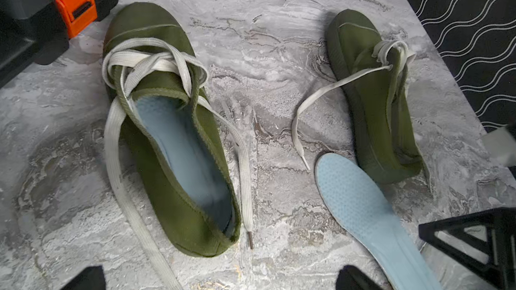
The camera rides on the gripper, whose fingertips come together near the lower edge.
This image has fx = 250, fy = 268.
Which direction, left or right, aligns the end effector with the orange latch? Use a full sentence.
To bring the tool in line with the orange latch, nudge it left.
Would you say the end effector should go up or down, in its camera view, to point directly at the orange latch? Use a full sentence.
The gripper, to aim squarely at the orange latch, must move in the image up.
